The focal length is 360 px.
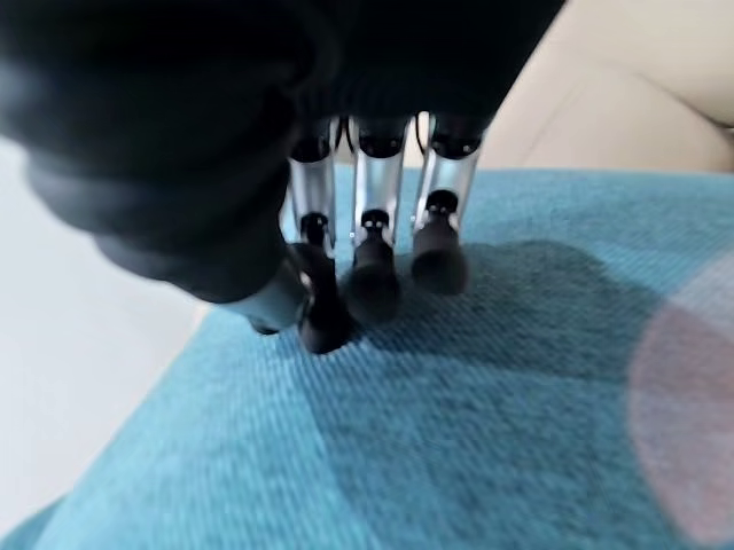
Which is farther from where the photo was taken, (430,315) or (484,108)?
(430,315)

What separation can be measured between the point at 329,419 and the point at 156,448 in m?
0.056

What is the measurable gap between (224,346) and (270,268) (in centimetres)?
6.6

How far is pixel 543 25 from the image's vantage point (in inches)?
2.57

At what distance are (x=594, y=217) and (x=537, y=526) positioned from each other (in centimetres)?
12.6

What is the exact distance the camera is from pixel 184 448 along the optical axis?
10.7 cm

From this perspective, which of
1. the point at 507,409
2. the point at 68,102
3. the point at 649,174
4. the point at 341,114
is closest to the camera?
the point at 68,102

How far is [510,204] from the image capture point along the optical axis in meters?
0.166

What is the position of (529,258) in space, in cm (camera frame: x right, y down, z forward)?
(6.9, -1.3, 14.0)

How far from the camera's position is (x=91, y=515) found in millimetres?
104

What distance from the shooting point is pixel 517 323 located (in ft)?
0.388

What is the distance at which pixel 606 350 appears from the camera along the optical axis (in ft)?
0.353

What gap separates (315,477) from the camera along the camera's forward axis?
0.302 feet

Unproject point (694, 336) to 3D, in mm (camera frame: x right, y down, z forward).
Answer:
(103, 13, 108)

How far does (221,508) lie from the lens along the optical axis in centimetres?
9.2

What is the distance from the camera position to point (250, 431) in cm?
10.4

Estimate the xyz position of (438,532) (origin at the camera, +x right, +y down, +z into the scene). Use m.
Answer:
(0.020, 0.054, 0.082)

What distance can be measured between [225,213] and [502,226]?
12.8cm

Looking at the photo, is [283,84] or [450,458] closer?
[283,84]

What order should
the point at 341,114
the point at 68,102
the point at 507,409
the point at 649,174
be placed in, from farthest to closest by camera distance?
1. the point at 649,174
2. the point at 507,409
3. the point at 341,114
4. the point at 68,102

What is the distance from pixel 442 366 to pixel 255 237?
0.229 feet

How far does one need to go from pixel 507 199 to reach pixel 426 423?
4.62 inches

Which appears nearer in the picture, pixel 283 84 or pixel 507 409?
pixel 283 84
